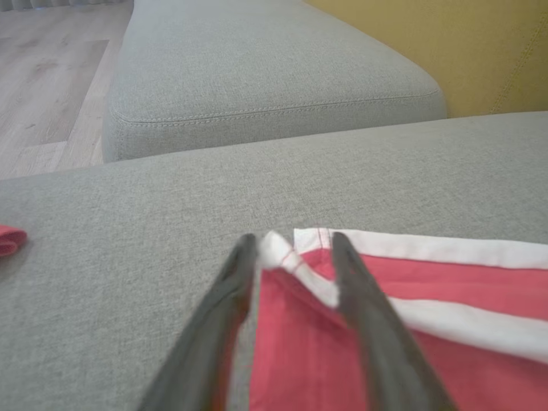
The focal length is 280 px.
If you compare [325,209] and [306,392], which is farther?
[325,209]

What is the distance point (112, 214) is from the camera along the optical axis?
17.7cm

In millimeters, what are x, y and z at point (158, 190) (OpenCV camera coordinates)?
(-78, -10, 196)

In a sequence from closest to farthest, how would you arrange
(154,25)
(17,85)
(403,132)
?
(403,132), (154,25), (17,85)

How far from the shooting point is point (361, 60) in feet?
1.520

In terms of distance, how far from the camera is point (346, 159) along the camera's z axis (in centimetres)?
22.1

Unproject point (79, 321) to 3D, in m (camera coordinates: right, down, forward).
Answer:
(-0.087, 0.052, 0.125)

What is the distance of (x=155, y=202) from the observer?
0.185 metres

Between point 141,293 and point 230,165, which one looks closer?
point 141,293

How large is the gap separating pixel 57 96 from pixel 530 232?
1.548m

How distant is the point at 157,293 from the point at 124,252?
3.6 centimetres

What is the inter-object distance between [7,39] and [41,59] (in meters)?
0.644

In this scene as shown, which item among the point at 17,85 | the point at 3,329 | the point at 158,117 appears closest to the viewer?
the point at 3,329

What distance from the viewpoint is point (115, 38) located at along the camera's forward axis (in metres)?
1.793

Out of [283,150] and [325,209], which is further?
[283,150]

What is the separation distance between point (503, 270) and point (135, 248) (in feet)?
0.637

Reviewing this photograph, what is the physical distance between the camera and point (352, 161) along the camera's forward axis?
217 millimetres

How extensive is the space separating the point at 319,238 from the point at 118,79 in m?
0.442

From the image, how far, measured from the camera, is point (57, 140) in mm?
955

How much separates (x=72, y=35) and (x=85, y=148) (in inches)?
58.51

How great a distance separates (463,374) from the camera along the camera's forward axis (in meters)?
0.097

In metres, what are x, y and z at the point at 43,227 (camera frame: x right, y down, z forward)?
(-0.137, 0.013, 0.171)

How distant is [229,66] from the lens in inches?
16.61
